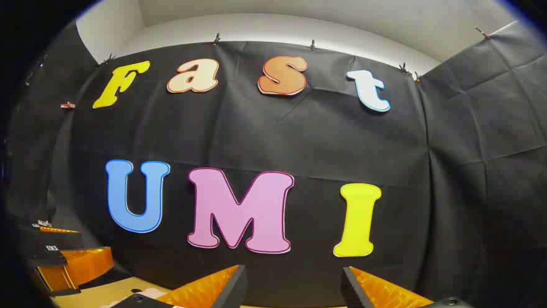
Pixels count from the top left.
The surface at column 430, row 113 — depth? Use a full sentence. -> The depth of the surface at column 430, row 113 is 777 millimeters.
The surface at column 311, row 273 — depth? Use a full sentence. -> The depth of the surface at column 311, row 273 is 572 millimeters.
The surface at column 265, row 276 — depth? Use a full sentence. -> The depth of the surface at column 265, row 276 is 574 millimeters.
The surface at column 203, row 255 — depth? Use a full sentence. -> The depth of the surface at column 203, row 255 is 589 millimeters.
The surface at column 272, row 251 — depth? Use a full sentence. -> The depth of the surface at column 272, row 251 is 586 millimeters.
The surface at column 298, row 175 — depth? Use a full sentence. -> The depth of the surface at column 298, row 175 is 661 millimeters.
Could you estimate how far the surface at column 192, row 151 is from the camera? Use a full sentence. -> Seen from the camera, the surface at column 192, row 151 lies at a depth of 679 millimeters.
